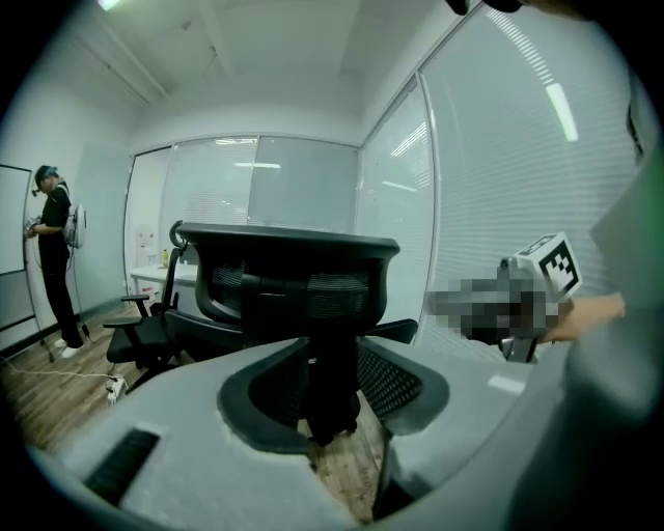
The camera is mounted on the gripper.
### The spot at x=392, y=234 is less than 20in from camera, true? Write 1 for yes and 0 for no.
0

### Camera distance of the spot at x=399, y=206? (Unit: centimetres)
100.5cm

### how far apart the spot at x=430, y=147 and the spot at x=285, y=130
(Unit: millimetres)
1710mm

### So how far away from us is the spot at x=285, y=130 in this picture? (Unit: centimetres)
153.1cm

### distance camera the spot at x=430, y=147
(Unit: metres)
0.685m

